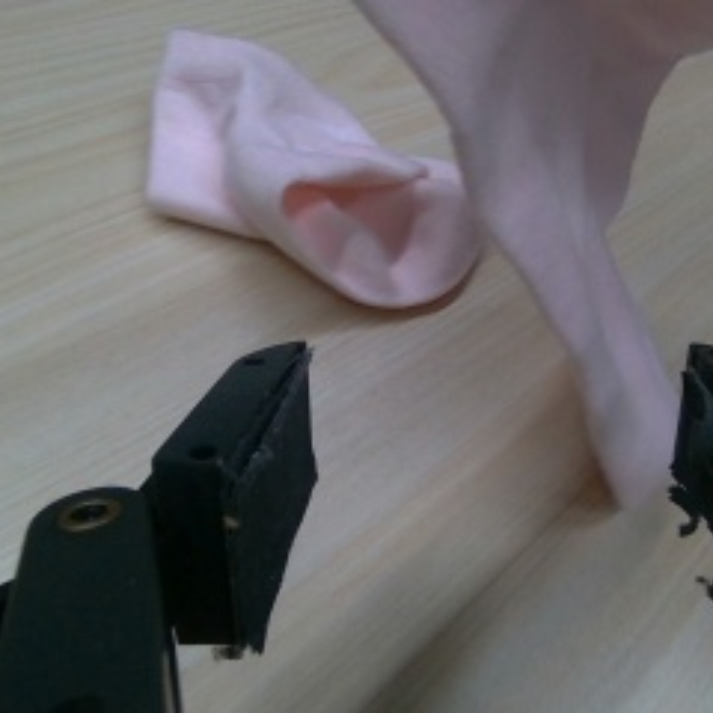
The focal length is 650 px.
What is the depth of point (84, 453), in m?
0.14
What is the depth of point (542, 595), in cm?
14.2
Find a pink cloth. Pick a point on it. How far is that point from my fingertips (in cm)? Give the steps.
Where the fingertips would meet: pixel (494, 399), depth ≈ 11.4 cm
Pink cloth: pixel (271, 170), depth ≈ 16.1 cm
Ahead = object depth − fingertip depth = 16.1 − 11.4 = 4.7 cm
Right of the fingertips ≈ -5.2 cm
Down from the fingertips ≈ -5.4 cm
Total distance = √(ahead² + right² + down²) = √(4.7² + (-5.2)² + (-5.4)²) = 8.8 cm
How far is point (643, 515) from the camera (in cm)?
16.0
